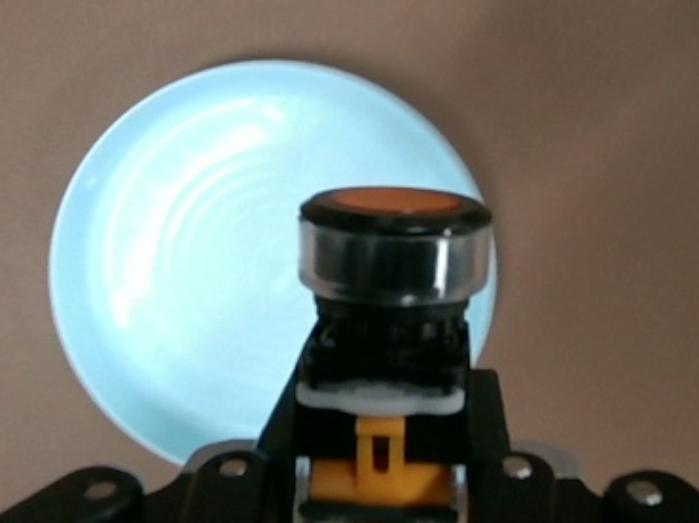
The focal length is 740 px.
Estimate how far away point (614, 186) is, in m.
0.336
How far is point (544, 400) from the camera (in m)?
0.349
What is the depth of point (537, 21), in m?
0.321
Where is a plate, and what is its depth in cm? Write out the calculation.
Location: (177, 266)
Edge pixels: (84, 387), (370, 81)
Size in the image = √((370 − 84)² + (387 − 81)²) = 419 px
Physical size ≈ 17.8 cm
Distance from the camera = focal length × physical size / size in the image = 740 × 17.8 / 419 = 31.4 cm
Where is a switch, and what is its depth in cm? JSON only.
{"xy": [391, 266], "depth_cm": 12.0}
